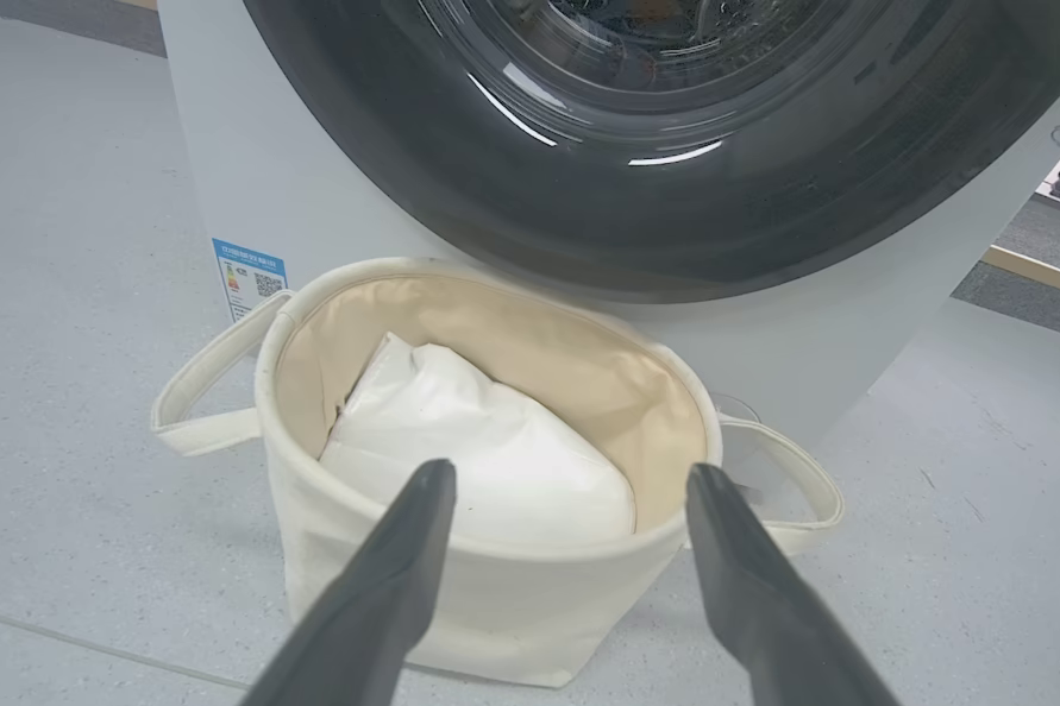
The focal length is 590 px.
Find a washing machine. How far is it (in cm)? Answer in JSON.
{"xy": [740, 168], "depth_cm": 37.6}
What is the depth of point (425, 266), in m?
0.479
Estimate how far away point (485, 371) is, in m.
0.546
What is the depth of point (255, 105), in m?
0.424
